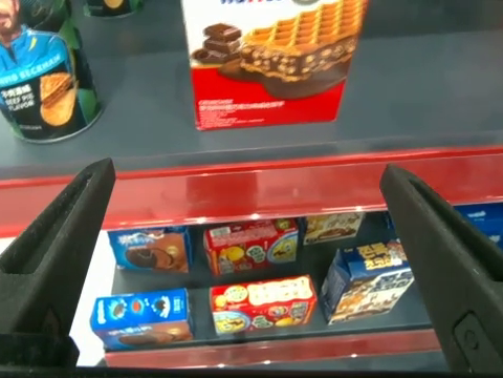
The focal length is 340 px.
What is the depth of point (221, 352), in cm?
49.9
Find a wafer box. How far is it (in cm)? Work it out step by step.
Pixel: (272, 47)
Edges: (191, 65), (349, 65)
Size in pixels = 349 - 191 = 158 px
True size: about 9.2 cm
Distance from the camera = focal length * true size / size in pixels = 340 * 9.2 / 158 = 19.8 cm
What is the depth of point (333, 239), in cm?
59.5
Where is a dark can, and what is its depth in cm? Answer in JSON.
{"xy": [16, 36], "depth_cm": 18.2}
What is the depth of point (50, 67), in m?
0.200
